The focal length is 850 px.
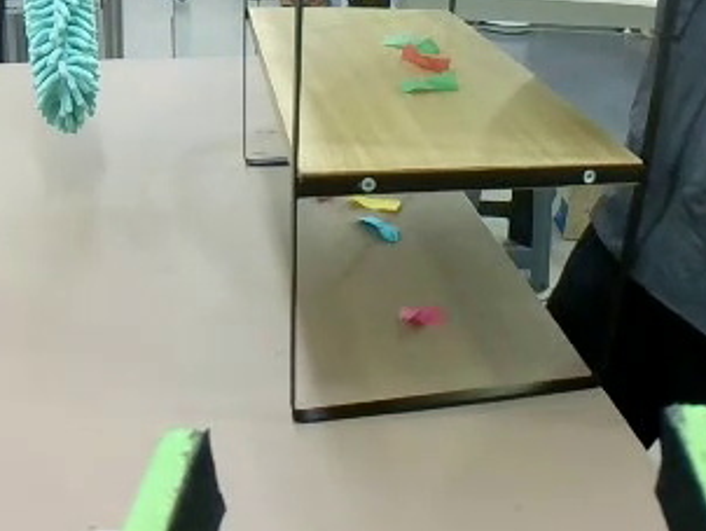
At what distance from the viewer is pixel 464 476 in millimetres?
472

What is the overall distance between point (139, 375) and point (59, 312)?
10.2 centimetres

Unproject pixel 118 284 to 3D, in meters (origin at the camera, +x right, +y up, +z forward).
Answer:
(-0.181, -0.016, 0.634)

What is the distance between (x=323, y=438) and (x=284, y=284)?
18.1 centimetres

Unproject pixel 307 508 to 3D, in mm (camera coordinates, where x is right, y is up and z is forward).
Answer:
(-26, -132, 445)

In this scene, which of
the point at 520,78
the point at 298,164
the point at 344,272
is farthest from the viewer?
the point at 344,272

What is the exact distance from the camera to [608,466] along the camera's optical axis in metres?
0.478

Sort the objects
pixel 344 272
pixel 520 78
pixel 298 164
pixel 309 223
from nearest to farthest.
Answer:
pixel 298 164 → pixel 520 78 → pixel 344 272 → pixel 309 223

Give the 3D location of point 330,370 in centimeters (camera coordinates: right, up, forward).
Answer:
(-1.5, -7.0, 55.5)

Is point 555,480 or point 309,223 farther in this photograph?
point 309,223

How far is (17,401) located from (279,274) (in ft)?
0.773

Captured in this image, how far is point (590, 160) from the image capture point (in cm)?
46.2

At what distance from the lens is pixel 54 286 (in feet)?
2.055

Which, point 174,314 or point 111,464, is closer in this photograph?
point 111,464

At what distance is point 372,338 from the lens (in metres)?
0.593

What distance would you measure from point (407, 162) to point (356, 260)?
0.249 m

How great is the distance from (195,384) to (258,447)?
72mm

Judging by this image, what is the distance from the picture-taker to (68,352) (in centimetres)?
55.4

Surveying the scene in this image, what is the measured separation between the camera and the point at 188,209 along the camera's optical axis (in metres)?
0.754

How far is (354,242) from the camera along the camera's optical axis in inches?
28.27

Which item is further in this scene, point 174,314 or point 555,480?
point 174,314

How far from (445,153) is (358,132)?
56mm

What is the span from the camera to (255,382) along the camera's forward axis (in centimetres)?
53.9
